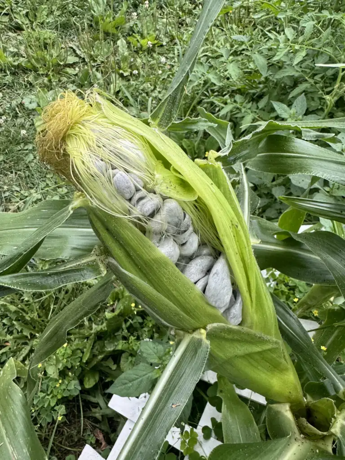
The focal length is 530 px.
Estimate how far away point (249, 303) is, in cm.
35.0
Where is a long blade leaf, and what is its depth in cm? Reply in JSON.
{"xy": [66, 324], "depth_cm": 40.2}
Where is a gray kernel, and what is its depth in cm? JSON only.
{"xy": [219, 285], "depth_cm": 34.1}
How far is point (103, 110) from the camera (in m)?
0.338
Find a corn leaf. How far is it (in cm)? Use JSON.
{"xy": [154, 270], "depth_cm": 33.4}
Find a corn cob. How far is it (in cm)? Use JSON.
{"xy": [175, 232], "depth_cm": 34.7}
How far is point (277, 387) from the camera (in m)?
0.380
